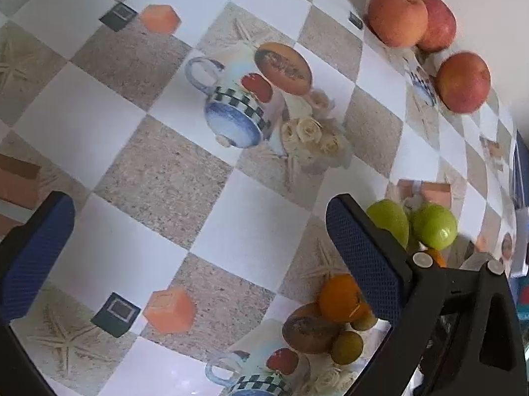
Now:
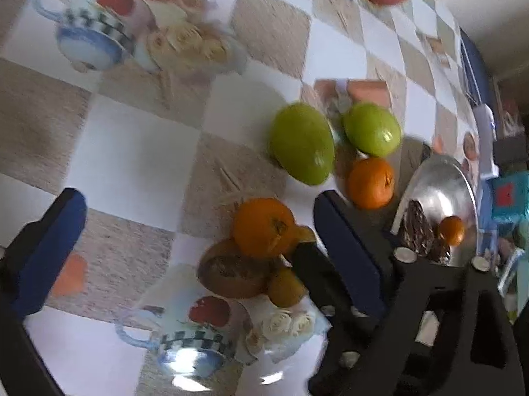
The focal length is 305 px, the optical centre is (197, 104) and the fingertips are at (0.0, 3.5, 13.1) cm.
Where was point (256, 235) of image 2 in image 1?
[341, 304]
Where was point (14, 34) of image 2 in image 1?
[164, 95]
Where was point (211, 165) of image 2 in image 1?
[313, 242]
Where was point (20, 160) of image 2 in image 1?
[157, 212]
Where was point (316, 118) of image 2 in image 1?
[400, 214]
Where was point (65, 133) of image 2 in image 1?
[203, 197]
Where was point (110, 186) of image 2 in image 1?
[232, 249]
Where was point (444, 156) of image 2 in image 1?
[485, 253]
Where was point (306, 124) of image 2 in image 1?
[394, 220]
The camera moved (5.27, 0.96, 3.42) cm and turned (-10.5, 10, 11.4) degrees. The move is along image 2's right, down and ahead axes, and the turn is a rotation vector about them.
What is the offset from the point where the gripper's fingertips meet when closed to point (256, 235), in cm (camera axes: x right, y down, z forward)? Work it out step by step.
In image 1: (341, 304)
Lens distortion: too large to triangulate
Estimated depth ≈ 15.0 cm
Right of the camera ≈ 3.2 cm
Down from the camera ≈ 7.0 cm
Offset = (right, down, depth) − fingertips = (3.2, 7.0, 15.0) − (0.0, 3.5, 13.1) = (3.2, 3.5, 1.9) cm
Is that point where the fingertips would close? no
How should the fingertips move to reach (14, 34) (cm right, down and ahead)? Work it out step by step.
In image 1: (164, 95)
Lens distortion: too large to triangulate
Estimated depth ≈ 16.1 cm
Right of the camera ≈ -11.4 cm
Down from the camera ≈ -4.4 cm
Offset = (right, down, depth) − fingertips = (-11.4, -4.4, 16.1) − (0.0, 3.5, 13.1) = (-11.4, -7.9, 3.0) cm
Is that point where the fingertips would close? no
